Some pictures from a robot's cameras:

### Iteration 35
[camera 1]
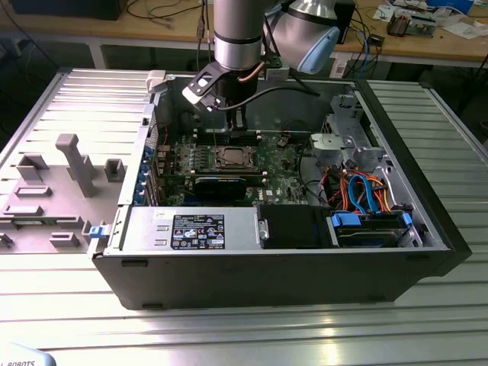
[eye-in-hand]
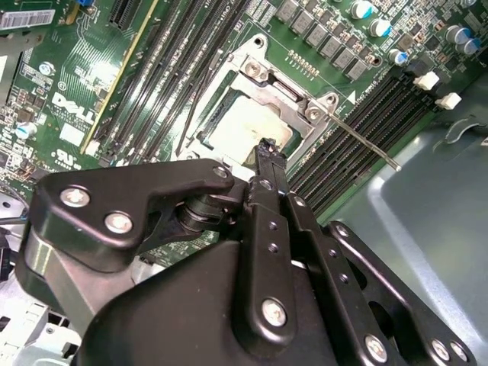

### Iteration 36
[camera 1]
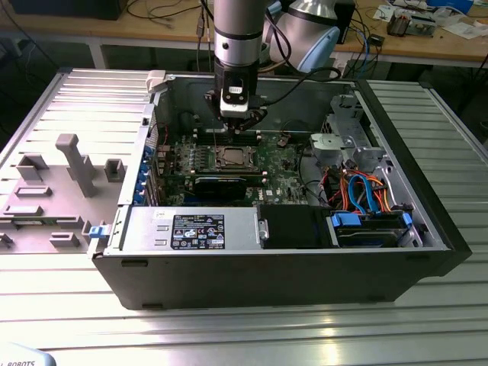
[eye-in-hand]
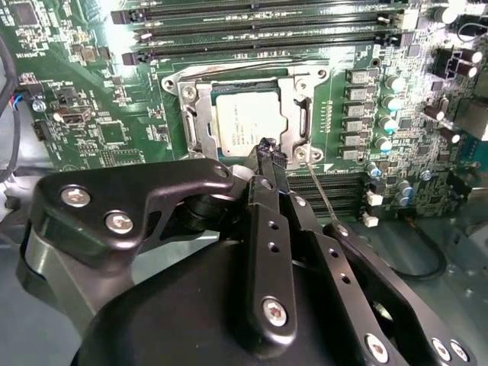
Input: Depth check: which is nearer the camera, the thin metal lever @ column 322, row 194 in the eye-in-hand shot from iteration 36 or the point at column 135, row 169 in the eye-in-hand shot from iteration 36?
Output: point at column 135, row 169 in the eye-in-hand shot from iteration 36

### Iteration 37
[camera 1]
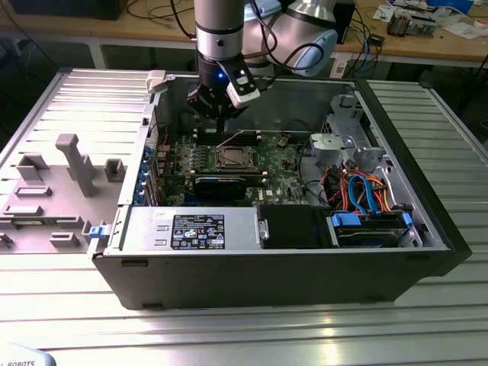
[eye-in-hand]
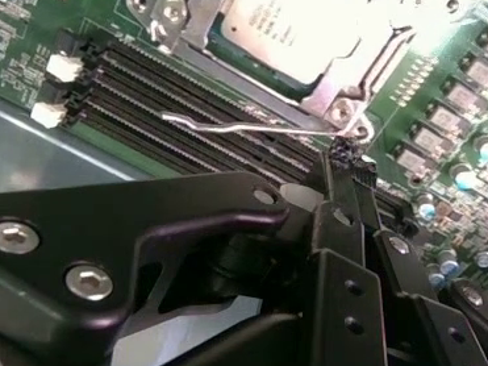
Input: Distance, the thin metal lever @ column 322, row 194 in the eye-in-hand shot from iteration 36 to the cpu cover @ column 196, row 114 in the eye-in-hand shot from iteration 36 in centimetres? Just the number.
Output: 10.7
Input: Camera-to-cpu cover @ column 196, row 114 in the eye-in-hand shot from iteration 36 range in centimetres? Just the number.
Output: 19.4
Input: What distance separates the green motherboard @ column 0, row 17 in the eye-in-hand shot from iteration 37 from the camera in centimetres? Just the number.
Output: 20.3
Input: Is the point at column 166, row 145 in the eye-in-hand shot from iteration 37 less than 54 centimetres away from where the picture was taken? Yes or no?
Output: Yes
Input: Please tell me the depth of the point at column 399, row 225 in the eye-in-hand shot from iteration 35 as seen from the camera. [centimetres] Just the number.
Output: 18.0
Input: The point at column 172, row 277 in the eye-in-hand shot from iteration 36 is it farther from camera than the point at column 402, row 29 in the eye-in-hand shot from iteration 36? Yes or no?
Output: No
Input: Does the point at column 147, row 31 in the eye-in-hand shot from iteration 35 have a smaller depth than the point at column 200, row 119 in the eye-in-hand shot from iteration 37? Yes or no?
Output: Yes
